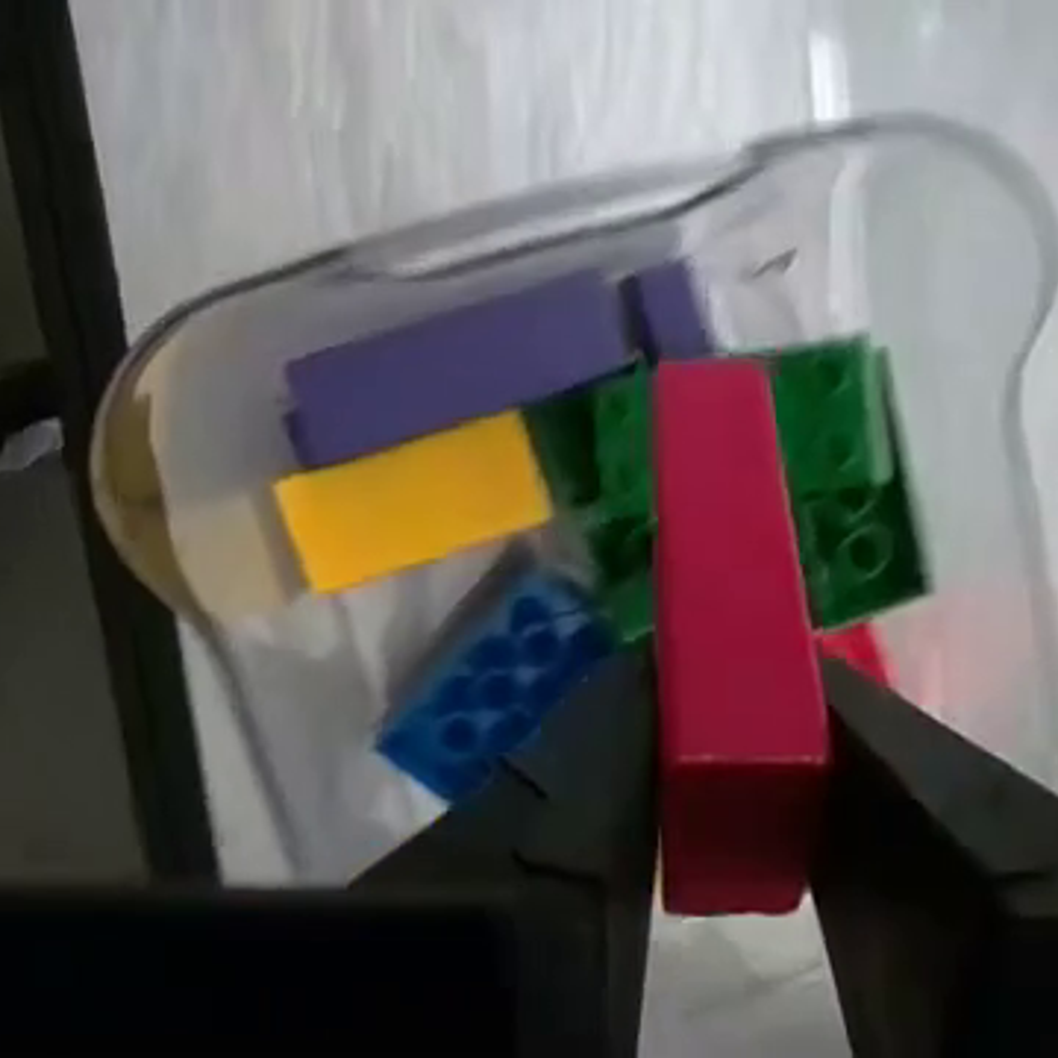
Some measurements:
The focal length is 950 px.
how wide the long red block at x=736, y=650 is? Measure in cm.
1.4

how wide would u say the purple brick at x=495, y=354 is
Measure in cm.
2.5

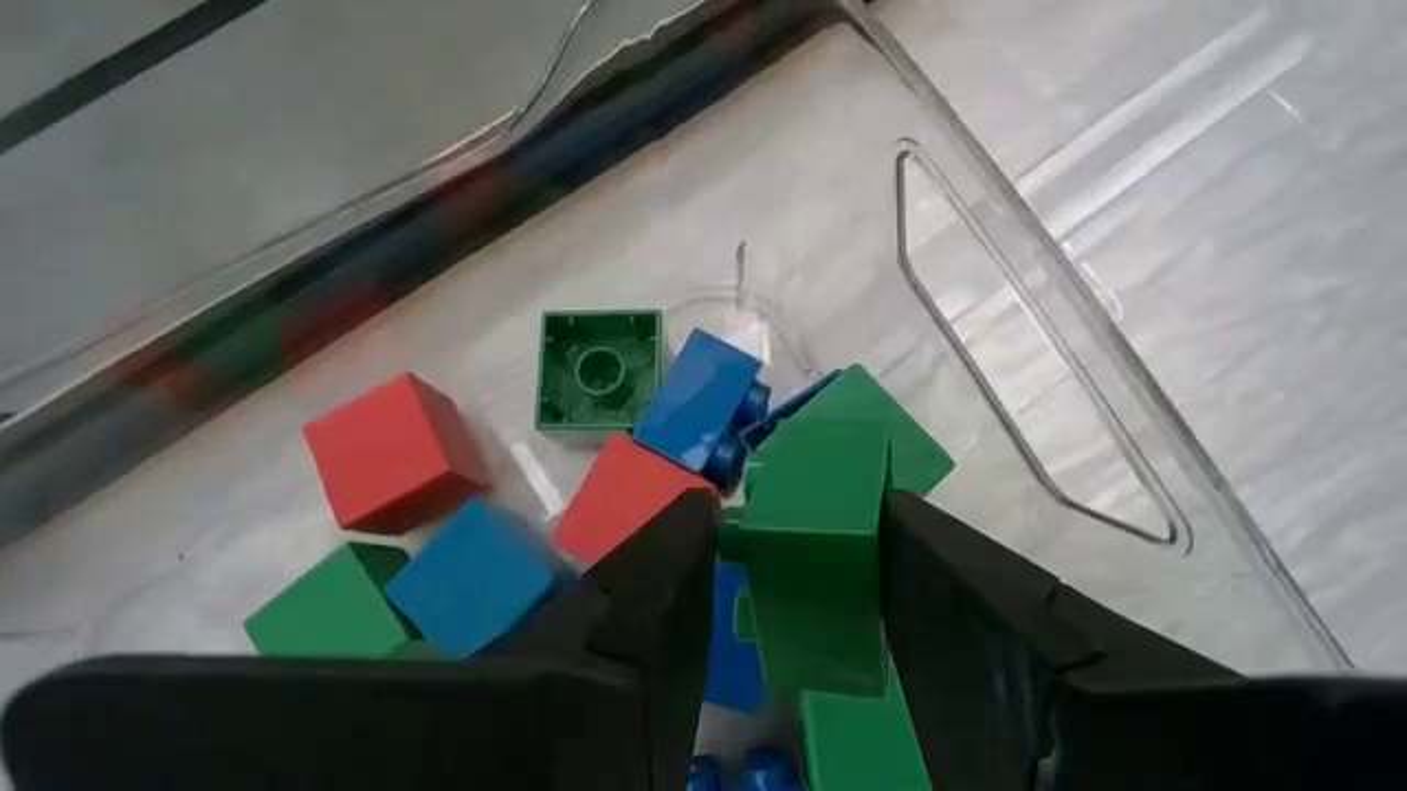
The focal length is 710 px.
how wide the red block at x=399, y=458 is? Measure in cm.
3.8

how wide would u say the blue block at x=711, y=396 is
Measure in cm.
2.2

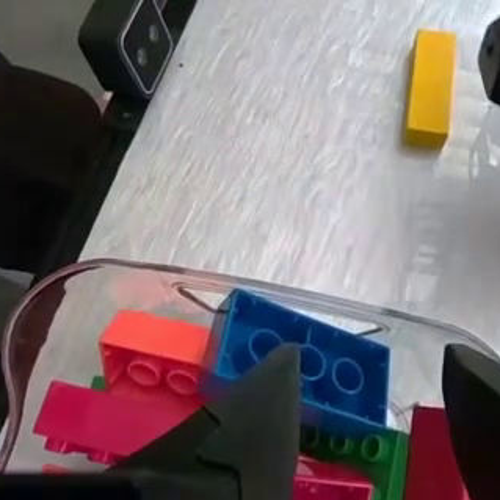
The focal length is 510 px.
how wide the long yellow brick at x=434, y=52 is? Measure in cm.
2.7

